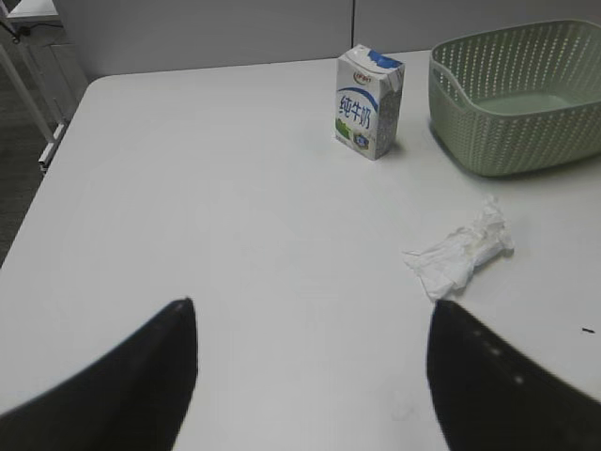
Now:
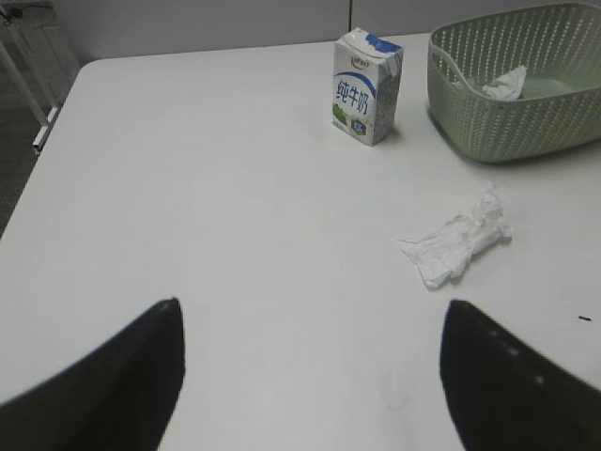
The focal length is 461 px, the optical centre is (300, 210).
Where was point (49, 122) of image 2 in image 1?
[55, 139]
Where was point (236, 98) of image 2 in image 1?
[240, 113]
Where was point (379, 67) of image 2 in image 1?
[381, 82]
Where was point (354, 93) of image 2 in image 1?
[357, 108]
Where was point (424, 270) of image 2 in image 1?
[427, 282]
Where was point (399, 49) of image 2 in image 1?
[400, 65]
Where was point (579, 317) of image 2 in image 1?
[583, 329]
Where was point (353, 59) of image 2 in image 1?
[356, 75]
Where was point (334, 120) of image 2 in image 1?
[337, 135]
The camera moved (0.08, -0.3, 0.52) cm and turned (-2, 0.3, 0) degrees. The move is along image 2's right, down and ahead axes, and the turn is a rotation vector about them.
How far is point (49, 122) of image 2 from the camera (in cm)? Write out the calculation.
In image 1: (55, 139)
Lens distortion: small
With the camera's turn undone = (55, 139) rotated by (2, -0.3, 0) degrees = (50, 122)
Disparity in x = 50 - 49 = 1 px, too small to triangulate
Depth by eye ≈ 149.0 cm
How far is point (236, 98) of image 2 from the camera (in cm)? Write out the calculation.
In image 1: (240, 113)
Lens distortion: small
With the camera's turn undone = (240, 113) rotated by (2, -0.3, 0) degrees = (237, 96)
Disparity in y = 96 - 98 = -2 px, too small to triangulate
Depth by eye ≈ 57.0 cm
